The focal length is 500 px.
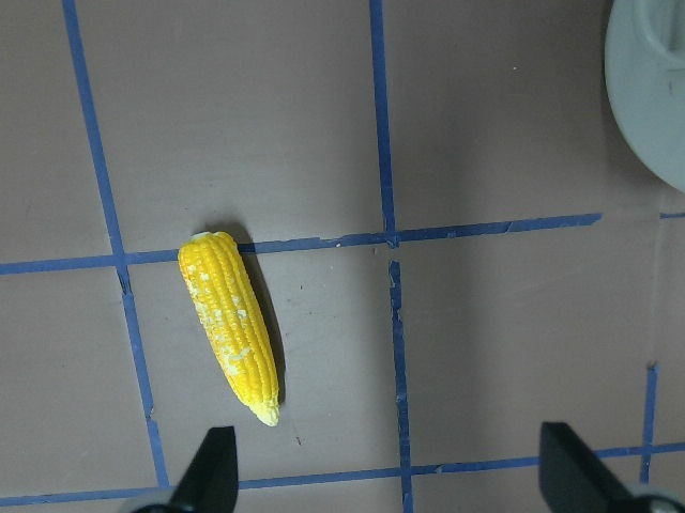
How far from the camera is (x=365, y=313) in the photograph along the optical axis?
0.451 metres

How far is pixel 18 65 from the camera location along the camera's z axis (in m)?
0.394

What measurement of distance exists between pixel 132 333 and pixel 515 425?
374 millimetres

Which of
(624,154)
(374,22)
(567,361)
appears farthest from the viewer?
(567,361)

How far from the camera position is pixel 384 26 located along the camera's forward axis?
0.392m

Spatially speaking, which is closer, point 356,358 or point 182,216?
point 182,216

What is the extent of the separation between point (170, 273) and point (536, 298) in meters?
0.330

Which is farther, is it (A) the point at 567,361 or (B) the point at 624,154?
(A) the point at 567,361

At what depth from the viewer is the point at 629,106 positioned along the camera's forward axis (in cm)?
37.7

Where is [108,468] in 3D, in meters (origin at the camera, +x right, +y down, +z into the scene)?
(-0.235, 0.210, 0.486)

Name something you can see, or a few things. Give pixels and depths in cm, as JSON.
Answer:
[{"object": "corn", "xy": [230, 325], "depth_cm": 41.4}]

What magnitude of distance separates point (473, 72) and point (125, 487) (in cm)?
50.8

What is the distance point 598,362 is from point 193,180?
0.406 m

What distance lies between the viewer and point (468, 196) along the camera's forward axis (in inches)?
16.79

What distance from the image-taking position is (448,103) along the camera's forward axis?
407 millimetres

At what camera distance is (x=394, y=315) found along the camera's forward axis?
45.2 centimetres

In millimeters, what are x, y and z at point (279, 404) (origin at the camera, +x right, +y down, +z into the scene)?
(-64, 143, 473)

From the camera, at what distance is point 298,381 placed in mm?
468
